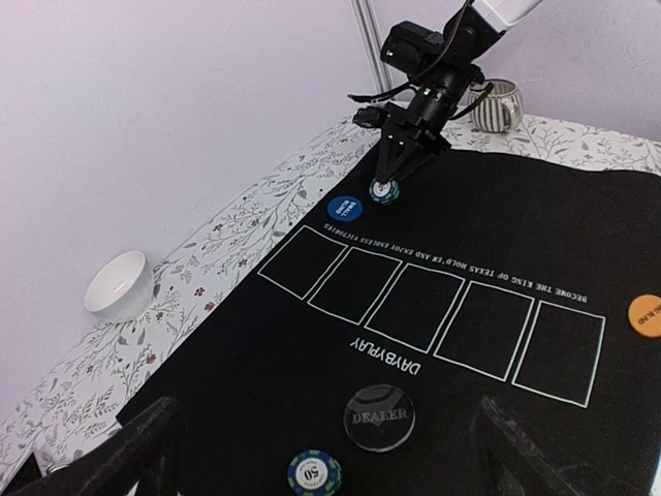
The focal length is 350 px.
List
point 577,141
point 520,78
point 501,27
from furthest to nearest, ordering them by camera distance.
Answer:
1. point 520,78
2. point 577,141
3. point 501,27

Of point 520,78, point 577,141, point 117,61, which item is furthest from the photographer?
point 520,78

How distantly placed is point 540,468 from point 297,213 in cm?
50.0

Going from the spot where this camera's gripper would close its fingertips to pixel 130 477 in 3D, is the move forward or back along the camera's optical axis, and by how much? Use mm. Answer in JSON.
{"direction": "back", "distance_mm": 32}

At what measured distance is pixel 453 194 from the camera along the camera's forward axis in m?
0.457

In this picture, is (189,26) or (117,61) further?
(189,26)

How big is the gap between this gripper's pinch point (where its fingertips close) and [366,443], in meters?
0.197

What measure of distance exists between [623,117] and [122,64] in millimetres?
850

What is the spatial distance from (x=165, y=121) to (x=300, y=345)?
401 mm

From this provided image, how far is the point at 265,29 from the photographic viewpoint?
563mm

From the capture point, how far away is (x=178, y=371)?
0.349 metres

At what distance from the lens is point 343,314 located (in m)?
0.365

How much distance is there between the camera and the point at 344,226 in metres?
0.470

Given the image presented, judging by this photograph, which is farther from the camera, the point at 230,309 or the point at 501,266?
the point at 230,309

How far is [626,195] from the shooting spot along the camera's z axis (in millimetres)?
345

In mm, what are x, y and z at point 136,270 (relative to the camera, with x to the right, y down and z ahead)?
(-288, 40, 477)

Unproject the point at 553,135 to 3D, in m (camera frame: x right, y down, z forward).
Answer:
(0.382, -0.182, 0.494)

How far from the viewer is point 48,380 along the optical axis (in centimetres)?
42.0

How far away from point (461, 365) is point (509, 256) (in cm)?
14.1

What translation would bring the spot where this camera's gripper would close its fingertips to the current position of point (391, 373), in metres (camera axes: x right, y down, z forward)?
(0.058, 0.066, 0.206)

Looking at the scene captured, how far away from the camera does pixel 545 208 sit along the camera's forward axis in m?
0.384

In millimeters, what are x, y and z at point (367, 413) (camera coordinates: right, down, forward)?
(33, 144, 273)

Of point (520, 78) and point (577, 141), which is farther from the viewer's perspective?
point (520, 78)

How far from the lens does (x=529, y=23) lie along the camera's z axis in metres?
0.489

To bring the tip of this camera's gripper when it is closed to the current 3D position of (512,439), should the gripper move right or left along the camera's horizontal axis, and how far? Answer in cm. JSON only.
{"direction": "right", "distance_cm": 4.5}

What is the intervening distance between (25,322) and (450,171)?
69.9 cm

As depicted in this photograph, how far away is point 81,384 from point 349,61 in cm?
81.5
